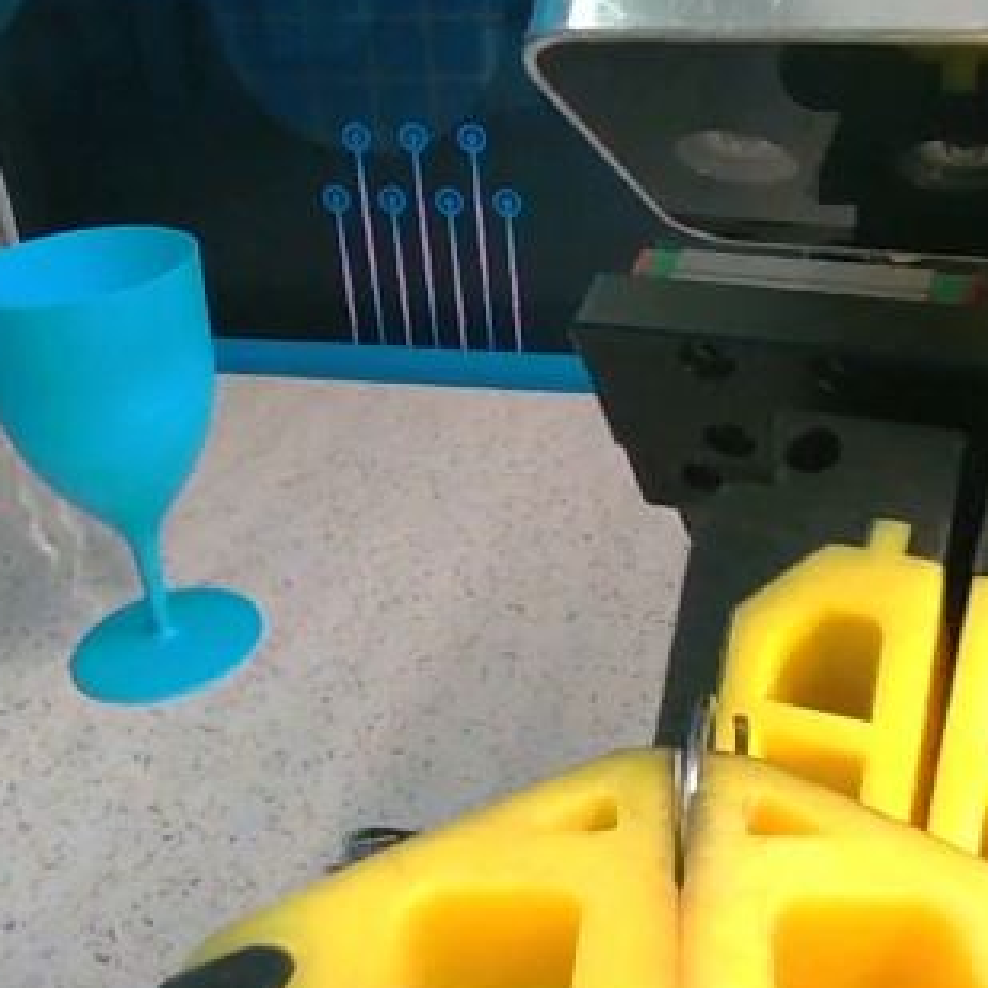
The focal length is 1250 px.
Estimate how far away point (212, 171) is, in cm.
76.8
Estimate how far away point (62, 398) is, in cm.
41.9
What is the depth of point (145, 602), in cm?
52.3
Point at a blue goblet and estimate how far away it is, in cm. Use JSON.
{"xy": [84, 324], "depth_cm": 40.7}
